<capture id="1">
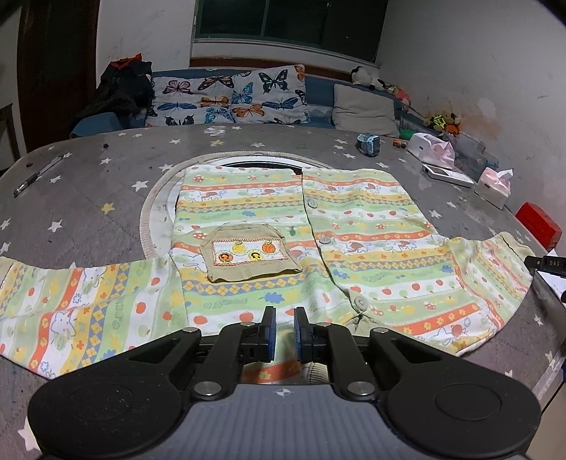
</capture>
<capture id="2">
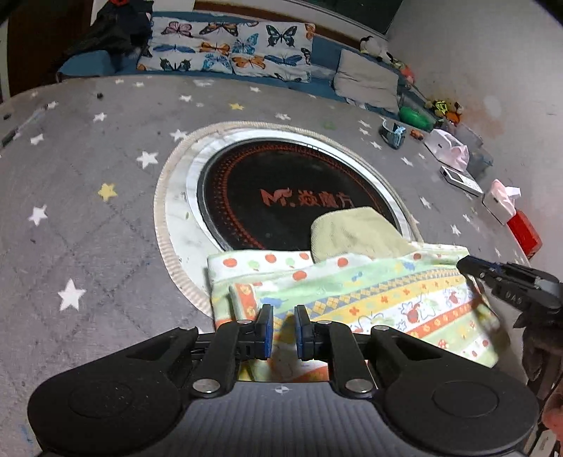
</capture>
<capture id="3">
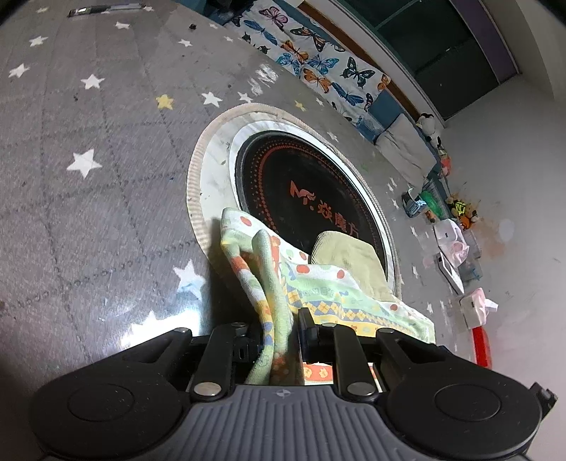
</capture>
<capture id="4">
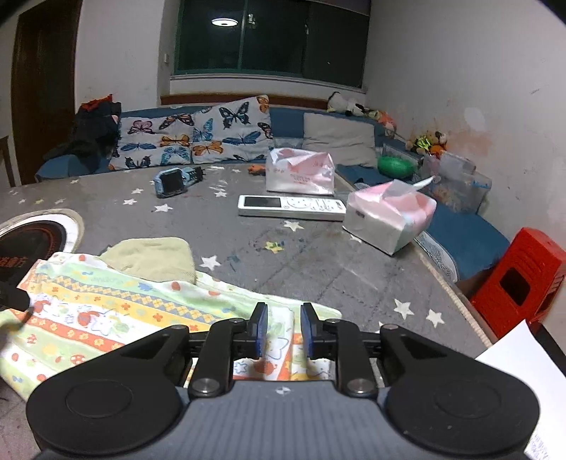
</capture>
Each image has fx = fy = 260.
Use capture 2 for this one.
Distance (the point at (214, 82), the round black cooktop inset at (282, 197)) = 1.1 ft
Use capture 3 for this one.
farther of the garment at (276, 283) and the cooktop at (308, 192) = the cooktop
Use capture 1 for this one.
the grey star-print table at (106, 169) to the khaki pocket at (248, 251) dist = 1.0 ft
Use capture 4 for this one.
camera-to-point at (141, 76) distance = 5.0 ft
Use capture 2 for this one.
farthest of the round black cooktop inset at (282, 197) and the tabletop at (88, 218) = the round black cooktop inset
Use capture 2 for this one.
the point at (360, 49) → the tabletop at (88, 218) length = 8.0 ft
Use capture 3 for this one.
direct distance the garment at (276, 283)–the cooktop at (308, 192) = 0.6 ft
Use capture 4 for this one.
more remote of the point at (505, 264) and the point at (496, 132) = the point at (496, 132)
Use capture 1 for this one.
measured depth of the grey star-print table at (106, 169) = 1.1 ft
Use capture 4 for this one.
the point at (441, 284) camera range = 0.9 ft
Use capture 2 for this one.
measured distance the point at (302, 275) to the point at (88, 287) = 0.5 ft
